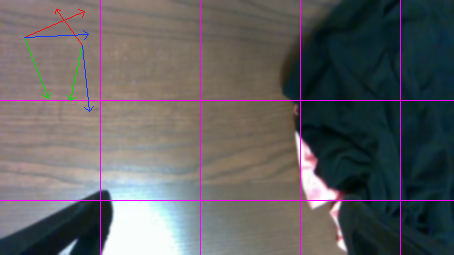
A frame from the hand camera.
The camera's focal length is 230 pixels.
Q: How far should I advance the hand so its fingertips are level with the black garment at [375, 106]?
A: 210 millimetres
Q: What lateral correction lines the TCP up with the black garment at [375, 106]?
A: Right: 194 millimetres
